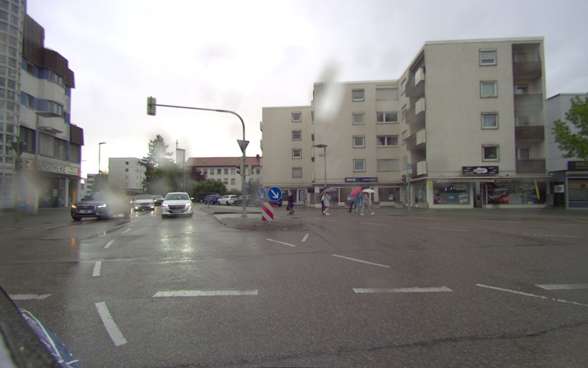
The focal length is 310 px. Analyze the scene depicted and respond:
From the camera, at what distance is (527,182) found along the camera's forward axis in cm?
2605

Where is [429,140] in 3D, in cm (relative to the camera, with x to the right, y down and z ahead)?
(1233, -365, 2686)

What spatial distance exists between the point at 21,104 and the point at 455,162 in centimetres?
3763

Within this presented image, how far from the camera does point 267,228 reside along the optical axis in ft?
38.8

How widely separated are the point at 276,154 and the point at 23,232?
36.9 m

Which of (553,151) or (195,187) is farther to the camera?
(195,187)

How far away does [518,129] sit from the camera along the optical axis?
86.5ft

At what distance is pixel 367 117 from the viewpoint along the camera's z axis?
3629cm

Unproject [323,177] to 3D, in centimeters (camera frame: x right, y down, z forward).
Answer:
(411, -64, 3646)

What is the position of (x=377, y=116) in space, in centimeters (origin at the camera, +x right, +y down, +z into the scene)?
(1057, -767, 3662)

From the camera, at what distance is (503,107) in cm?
2646

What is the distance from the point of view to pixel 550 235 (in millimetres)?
9401

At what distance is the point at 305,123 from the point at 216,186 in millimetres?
26928

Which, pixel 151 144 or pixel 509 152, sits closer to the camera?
pixel 509 152

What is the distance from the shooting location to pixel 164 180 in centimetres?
7058

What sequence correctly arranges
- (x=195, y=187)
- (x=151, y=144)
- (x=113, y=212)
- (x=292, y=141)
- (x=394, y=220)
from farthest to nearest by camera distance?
(x=151, y=144)
(x=195, y=187)
(x=292, y=141)
(x=113, y=212)
(x=394, y=220)

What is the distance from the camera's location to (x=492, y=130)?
1042 inches

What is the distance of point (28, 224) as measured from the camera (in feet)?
43.2

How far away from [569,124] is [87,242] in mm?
28392

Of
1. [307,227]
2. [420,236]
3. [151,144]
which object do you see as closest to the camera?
[420,236]

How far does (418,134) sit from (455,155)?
355 cm

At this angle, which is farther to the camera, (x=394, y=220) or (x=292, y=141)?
(x=292, y=141)

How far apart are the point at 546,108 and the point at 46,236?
34.8 metres
